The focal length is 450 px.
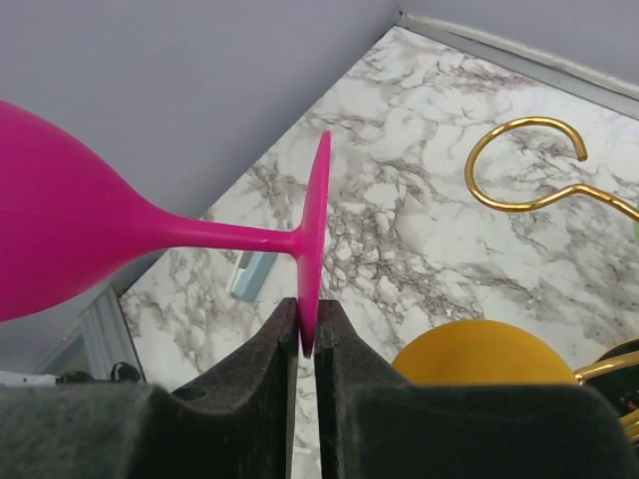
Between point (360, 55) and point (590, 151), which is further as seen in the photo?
point (360, 55)

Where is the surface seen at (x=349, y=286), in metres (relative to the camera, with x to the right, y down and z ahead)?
(0.039, 0.062, 0.583)

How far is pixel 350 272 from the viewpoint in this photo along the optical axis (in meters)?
0.593

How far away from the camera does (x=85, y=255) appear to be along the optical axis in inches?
5.33

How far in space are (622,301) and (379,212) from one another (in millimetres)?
304

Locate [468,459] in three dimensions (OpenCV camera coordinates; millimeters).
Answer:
(10, 15, 31)

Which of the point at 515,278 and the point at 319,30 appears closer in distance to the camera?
the point at 515,278

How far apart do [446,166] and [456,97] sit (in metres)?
0.123

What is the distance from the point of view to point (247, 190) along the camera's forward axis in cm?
78.4

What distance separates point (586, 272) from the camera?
44.7cm

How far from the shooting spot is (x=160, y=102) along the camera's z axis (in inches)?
28.23

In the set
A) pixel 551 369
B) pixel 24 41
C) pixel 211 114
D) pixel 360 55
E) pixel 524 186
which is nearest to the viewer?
pixel 551 369

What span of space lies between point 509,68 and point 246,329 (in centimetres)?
51.7

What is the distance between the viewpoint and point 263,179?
2.546 ft

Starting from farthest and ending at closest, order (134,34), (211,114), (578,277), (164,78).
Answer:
(211,114) → (164,78) → (134,34) → (578,277)

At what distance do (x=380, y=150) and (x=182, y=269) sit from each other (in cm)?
39.0

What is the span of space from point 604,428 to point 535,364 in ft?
0.450

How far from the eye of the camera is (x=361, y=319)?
21.59 inches

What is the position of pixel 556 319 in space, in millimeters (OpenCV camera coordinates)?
(239, 81, 440)

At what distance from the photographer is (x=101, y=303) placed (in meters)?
0.842

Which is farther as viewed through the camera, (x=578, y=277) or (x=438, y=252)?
(x=438, y=252)

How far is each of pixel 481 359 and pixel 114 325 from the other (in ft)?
2.517

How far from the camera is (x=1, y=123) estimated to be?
13.0 cm
